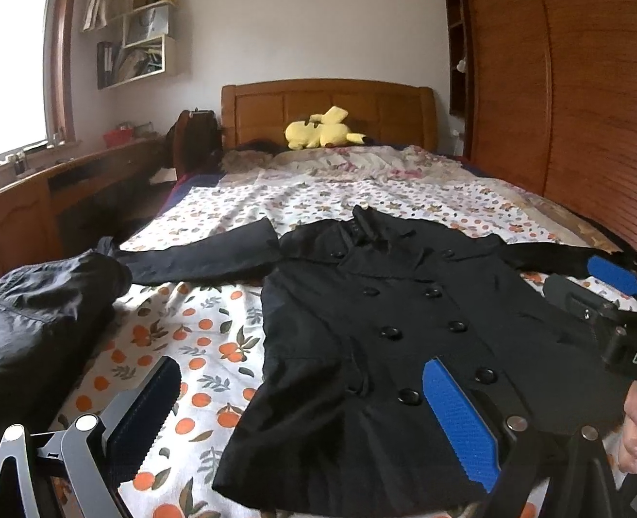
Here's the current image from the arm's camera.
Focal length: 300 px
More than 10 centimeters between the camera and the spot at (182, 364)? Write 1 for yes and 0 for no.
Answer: 1
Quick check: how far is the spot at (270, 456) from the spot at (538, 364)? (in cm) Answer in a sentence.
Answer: The segment joining the spot at (270, 456) and the spot at (538, 364) has a length of 31.7 centimeters.
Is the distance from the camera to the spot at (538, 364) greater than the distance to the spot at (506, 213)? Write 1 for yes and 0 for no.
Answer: 0
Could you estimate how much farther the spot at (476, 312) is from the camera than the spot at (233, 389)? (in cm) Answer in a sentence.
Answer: The depth of the spot at (476, 312) exceeds that of the spot at (233, 389) by 10.4 centimeters.
